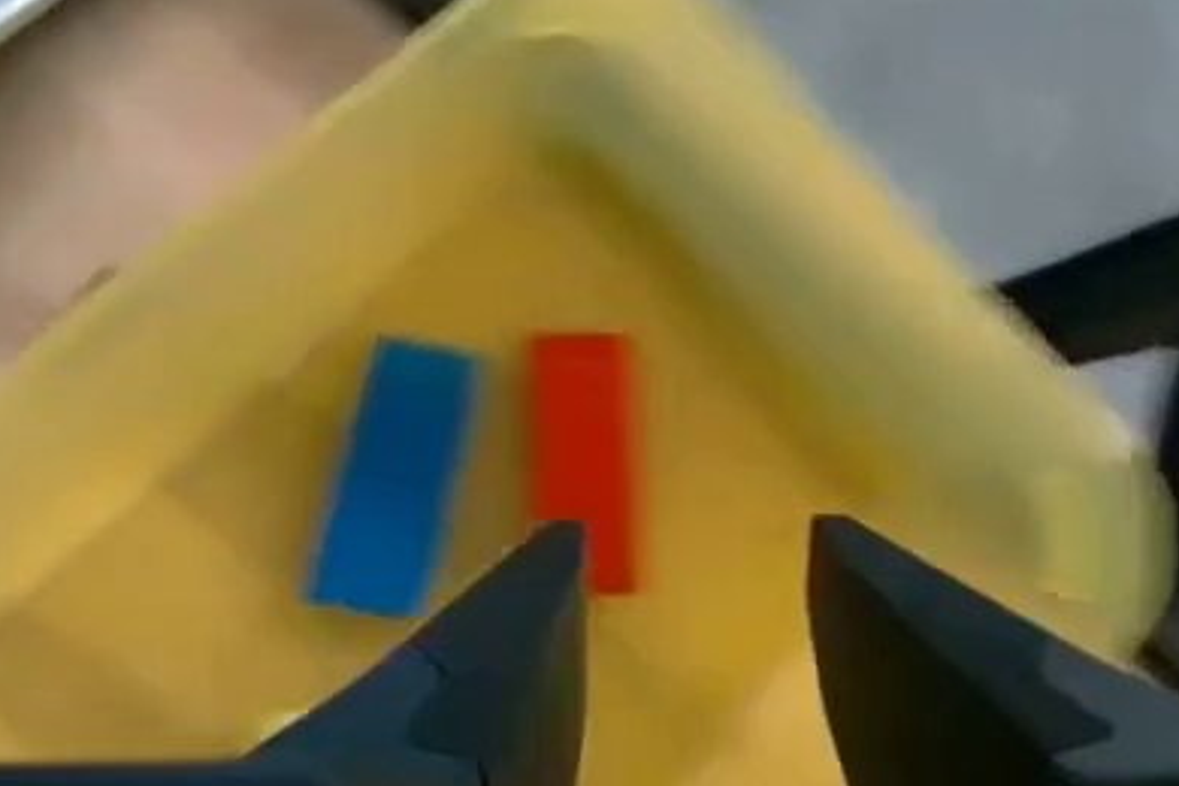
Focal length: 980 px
How far is the red eraser at (584, 457) to the blue eraser at (391, 476)? Answer in a sentence. Answer: The real-world distance between the red eraser at (584, 457) and the blue eraser at (391, 476) is approximately 3.5 cm.
Find the true width of the blue eraser at (391, 476). Answer in a sentence. Answer: The breadth of the blue eraser at (391, 476) is about 2.1 cm.
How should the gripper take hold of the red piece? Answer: Gently pinch its two long sides
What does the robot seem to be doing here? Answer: Picking up or placing small blocks
The blue eraser at (391, 476) — how long is it? Answer in a sentence. Answer: The span of the blue eraser at (391, 476) along its longest direction is 4.8 cm.
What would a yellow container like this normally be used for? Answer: It is normally used for holding or carrying small items.
